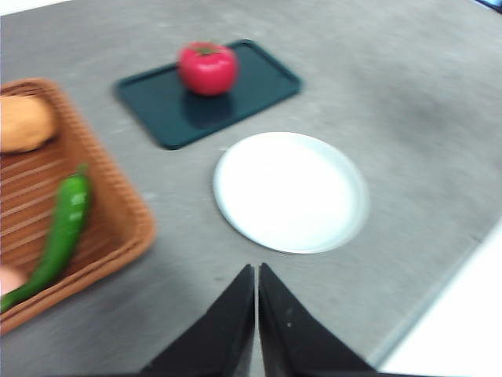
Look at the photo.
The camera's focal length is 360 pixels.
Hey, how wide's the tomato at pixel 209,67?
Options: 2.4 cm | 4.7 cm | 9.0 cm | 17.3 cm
9.0 cm

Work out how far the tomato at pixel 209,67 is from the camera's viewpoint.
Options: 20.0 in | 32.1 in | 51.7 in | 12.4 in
20.0 in

